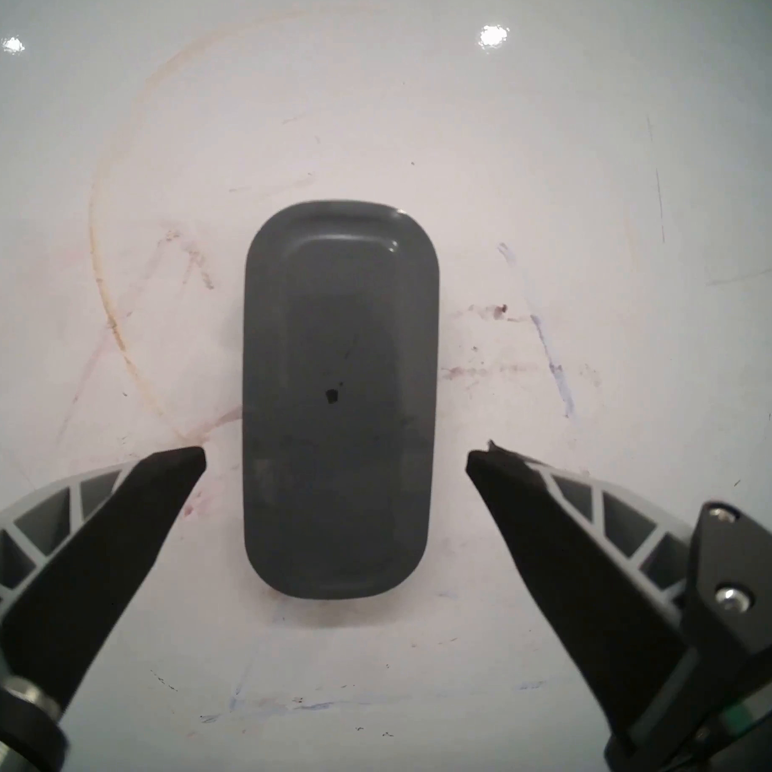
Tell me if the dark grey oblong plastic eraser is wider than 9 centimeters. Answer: No.
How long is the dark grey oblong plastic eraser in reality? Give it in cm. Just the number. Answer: 12.5
